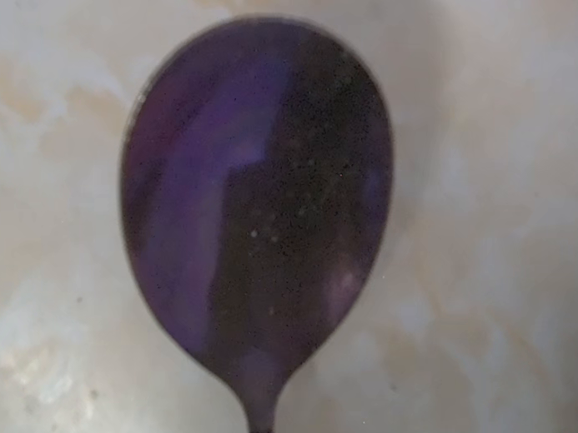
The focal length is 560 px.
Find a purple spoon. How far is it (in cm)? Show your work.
Location: (256, 164)
Edges: (127, 250), (340, 321)
Size in pixels = sqrt((340 - 127)^2 + (321 - 250)^2) = 225 px
Physical size: about 3.6 cm
Distance = focal length * physical size / size in pixels = 560 * 3.6 / 225 = 9.0 cm
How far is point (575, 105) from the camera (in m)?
0.091
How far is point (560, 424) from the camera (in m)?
0.095
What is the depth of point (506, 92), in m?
0.092
